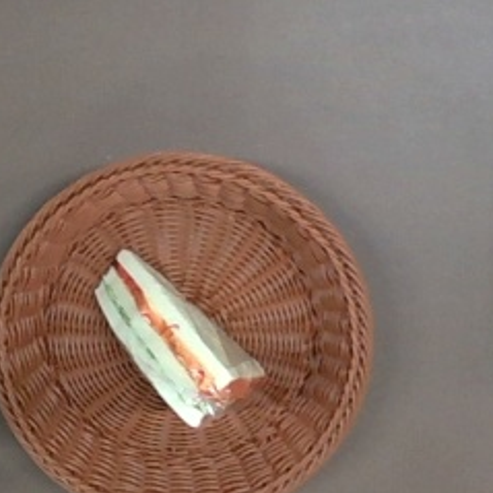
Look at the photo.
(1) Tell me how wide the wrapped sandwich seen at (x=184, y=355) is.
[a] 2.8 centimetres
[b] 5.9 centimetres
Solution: b
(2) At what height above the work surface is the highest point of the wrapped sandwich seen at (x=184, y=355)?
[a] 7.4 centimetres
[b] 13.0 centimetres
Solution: b
